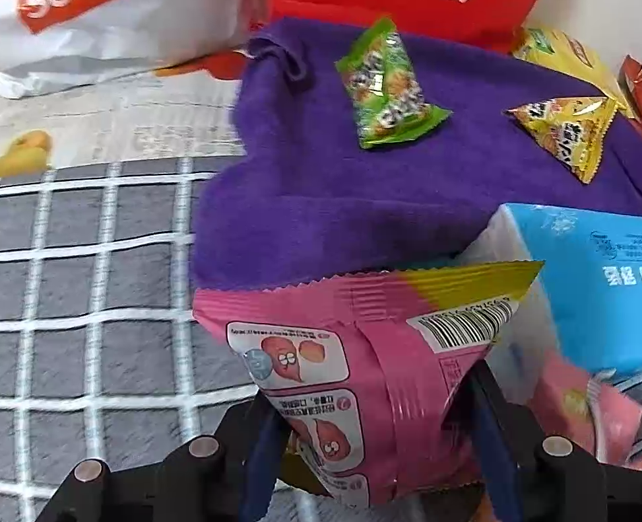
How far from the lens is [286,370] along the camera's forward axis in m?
0.10

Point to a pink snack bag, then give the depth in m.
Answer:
[359,374], 0.094 m

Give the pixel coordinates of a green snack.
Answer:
[386, 90]

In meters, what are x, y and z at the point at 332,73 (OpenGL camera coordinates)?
(0.005, 0.147, -0.296)

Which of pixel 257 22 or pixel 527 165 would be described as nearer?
pixel 527 165

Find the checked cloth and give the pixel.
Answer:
(23,308)

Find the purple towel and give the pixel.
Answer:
(320,176)

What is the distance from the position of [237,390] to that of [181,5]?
0.26 m

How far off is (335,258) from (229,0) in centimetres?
24.6

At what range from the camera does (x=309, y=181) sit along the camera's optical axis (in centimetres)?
19.6

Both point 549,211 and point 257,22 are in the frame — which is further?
point 257,22

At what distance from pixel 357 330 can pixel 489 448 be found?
0.149 feet

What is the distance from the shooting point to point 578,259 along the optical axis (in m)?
0.15

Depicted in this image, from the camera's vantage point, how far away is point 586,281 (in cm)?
14.2

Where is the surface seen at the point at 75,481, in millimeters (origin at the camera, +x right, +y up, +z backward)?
(-54, -45, -65)

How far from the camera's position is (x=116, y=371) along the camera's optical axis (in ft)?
0.51

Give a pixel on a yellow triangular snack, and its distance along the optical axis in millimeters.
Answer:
(567, 123), 254 millimeters

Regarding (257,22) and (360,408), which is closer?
(360,408)

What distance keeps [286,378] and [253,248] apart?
8.7 centimetres

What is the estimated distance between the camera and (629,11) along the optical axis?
34.7cm

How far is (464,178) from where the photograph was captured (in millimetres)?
246

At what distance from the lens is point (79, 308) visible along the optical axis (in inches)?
6.58
